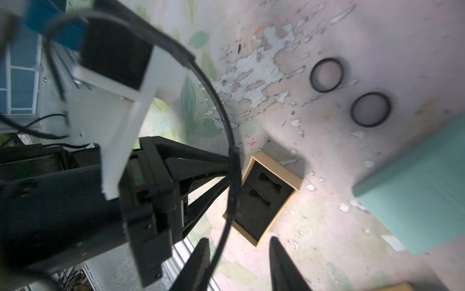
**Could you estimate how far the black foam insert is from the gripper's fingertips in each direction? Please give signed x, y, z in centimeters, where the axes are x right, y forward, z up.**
(3.0, 6.4, 1.3)

